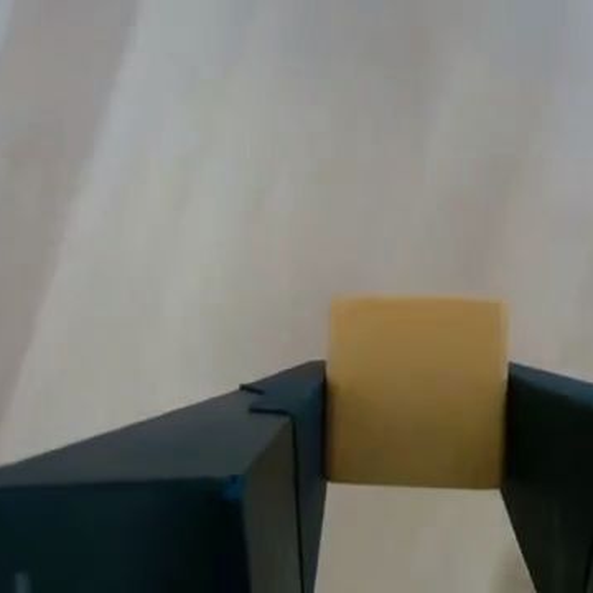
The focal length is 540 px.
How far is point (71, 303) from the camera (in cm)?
22.7
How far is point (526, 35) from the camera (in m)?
0.26
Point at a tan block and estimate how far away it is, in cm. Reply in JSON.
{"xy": [417, 348], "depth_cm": 8.9}
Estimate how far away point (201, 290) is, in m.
0.23
